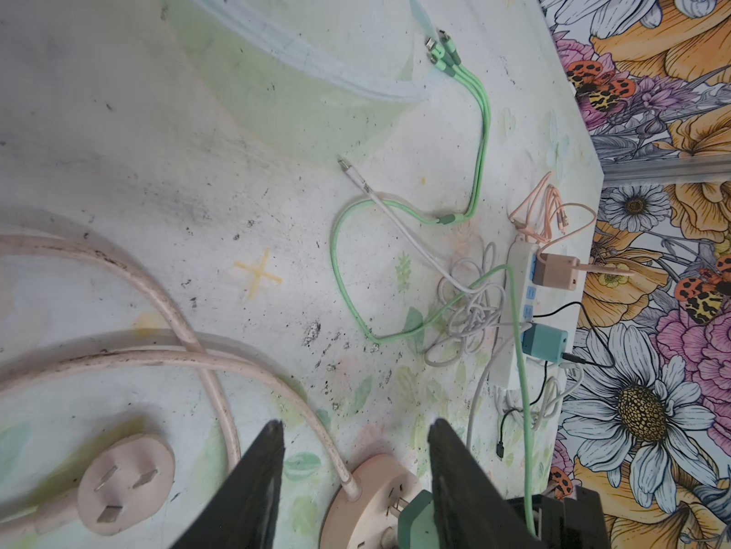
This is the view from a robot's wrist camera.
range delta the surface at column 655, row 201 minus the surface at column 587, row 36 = 258mm.
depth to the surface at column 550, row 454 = 705mm.
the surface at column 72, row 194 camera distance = 131mm.
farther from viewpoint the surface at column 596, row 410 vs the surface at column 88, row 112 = The surface at column 596, row 410.
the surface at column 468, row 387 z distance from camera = 405mm.
